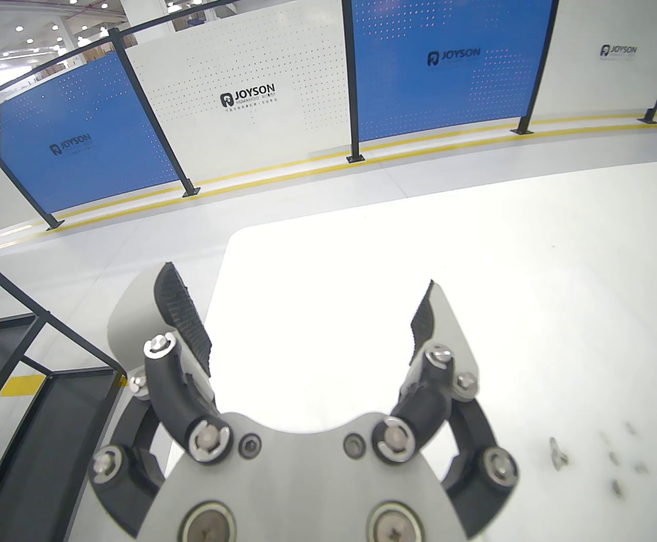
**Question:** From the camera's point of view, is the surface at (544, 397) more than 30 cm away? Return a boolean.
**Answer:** false

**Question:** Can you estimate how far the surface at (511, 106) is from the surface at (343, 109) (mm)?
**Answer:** I get 1401 mm.

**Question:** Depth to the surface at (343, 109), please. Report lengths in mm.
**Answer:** 1859 mm.

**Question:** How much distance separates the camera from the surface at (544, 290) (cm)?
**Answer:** The camera is 23.8 cm from the surface at (544, 290).

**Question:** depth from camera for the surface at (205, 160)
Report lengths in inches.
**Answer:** I'd say 81.5 in.

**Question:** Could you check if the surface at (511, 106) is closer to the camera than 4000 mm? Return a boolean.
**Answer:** true

